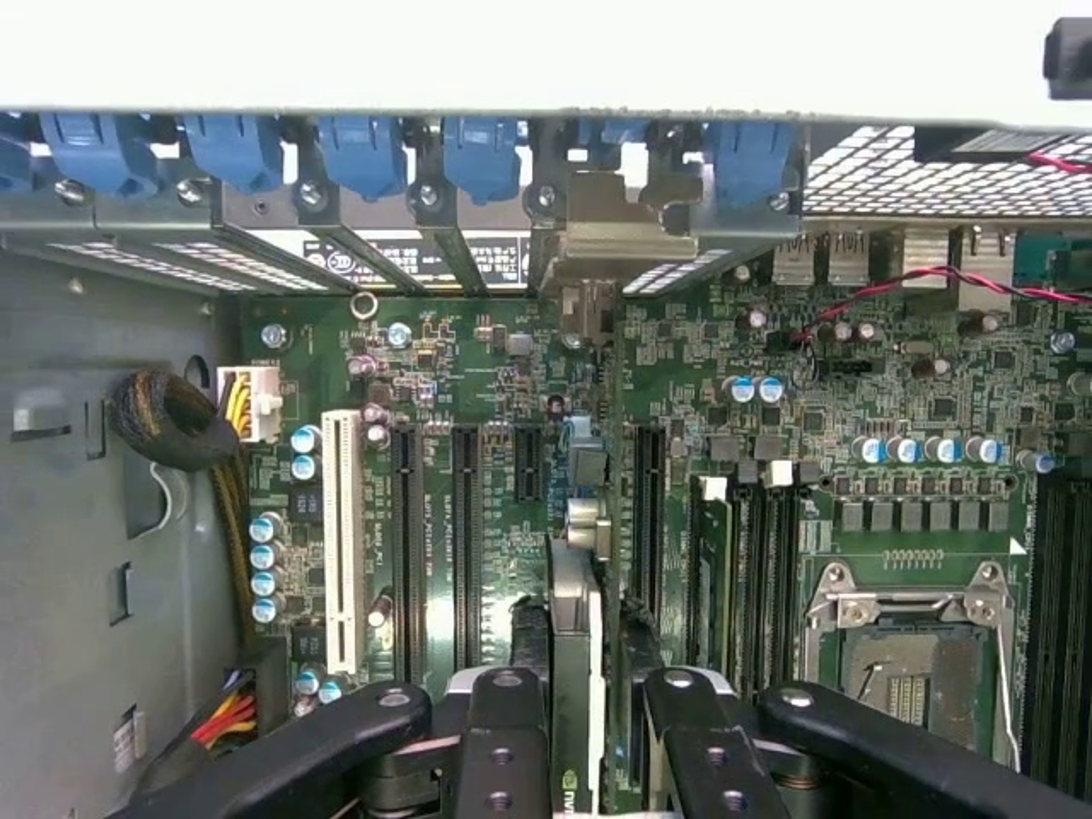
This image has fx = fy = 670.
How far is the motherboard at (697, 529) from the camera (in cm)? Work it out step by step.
Real size ≈ 27.0 cm
Edge pixels: (264, 569), (1039, 498)
Size in pixels = √((1039 − 264)² + (569 − 498)²) = 778 px
Distance from the camera = focal length × real size ÷ size in pixels = 670 × 27.0 ÷ 778 = 23.3 cm
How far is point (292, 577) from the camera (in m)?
0.23
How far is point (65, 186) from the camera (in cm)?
11.1
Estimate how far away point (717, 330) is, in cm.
22.6
